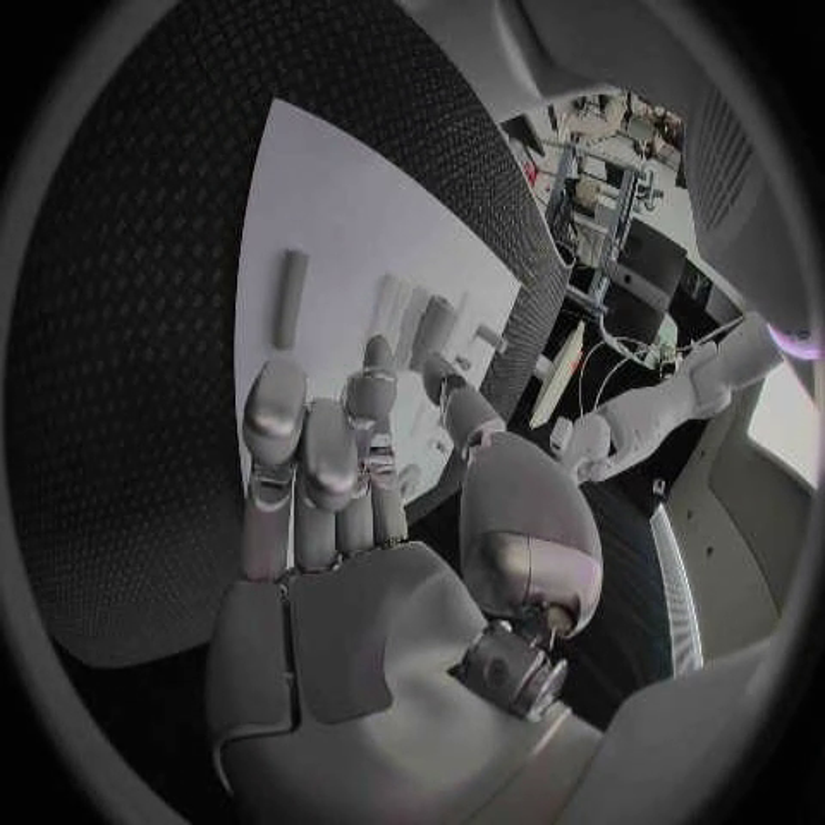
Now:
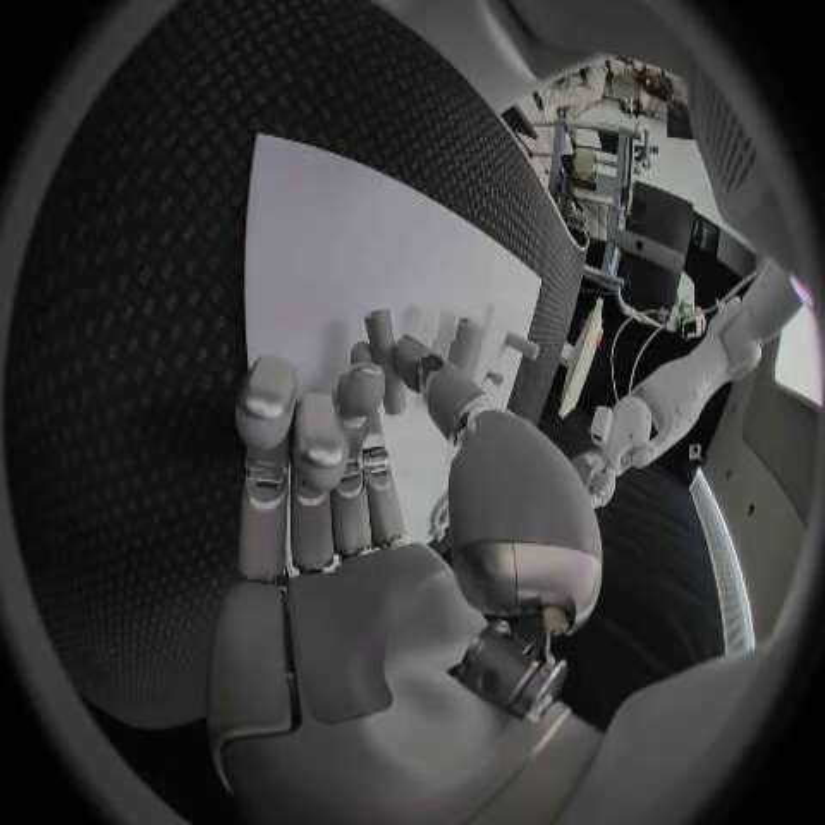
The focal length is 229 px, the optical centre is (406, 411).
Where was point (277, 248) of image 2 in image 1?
[278, 199]
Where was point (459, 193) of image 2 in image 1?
[449, 186]
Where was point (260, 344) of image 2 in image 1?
[251, 280]
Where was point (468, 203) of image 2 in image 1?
[456, 197]
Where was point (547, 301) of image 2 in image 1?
[525, 307]
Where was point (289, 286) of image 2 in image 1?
[283, 234]
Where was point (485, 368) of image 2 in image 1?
[454, 351]
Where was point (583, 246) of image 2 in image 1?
[569, 265]
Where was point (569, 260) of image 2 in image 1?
[552, 273]
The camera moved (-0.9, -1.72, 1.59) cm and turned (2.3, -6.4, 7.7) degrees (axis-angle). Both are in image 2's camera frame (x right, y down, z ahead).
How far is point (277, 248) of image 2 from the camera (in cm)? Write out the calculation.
Same point in image 1: (278, 199)
Lens distortion: too large to triangulate
Estimated depth ≈ 9.2 cm
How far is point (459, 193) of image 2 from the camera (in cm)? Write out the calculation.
Same point in image 1: (449, 186)
Lens distortion: too large to triangulate
Estimated depth ≈ 15.2 cm
